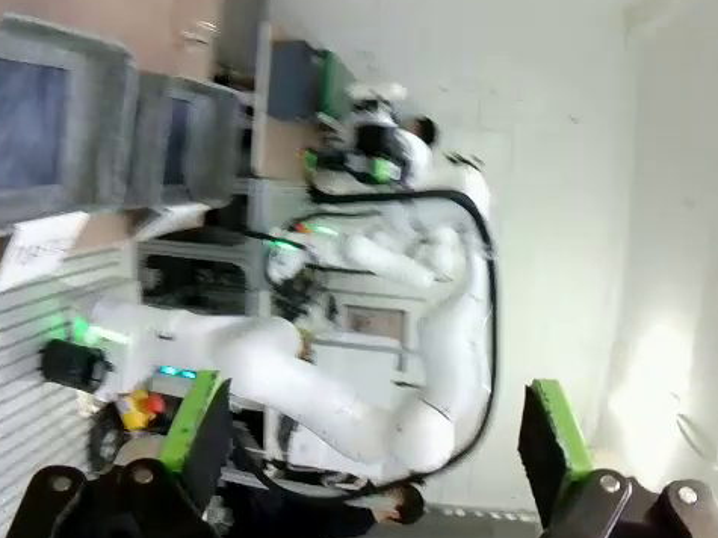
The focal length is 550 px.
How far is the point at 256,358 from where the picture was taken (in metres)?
0.92

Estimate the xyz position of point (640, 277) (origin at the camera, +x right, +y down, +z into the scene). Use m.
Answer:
(1.679, 0.058, 2.983)

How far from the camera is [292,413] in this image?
0.93 meters

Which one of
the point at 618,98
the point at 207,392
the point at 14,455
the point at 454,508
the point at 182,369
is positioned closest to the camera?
the point at 207,392

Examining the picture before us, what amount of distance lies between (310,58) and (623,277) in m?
2.49

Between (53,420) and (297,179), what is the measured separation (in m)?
1.63

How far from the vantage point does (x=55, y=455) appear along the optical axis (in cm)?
88.7

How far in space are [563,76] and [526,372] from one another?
6.435 feet

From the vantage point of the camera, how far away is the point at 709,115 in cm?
211.1

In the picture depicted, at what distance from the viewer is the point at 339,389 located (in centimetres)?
94.6

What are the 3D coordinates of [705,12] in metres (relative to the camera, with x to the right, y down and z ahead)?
(1.652, -1.193, 2.026)

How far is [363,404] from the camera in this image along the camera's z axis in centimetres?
94.8

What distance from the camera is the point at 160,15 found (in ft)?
2.84

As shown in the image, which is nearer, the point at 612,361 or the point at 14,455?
the point at 14,455

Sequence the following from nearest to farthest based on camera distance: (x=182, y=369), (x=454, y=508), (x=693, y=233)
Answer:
(x=182, y=369)
(x=693, y=233)
(x=454, y=508)

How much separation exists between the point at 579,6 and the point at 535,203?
1.35m

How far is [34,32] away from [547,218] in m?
3.28

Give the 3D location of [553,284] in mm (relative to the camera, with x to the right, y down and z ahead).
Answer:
(1269, 108, 3419)

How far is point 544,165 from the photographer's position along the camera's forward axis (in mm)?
3328

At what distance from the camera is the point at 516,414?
11.722ft

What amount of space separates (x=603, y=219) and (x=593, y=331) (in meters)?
0.74

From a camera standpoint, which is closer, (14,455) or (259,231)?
(14,455)
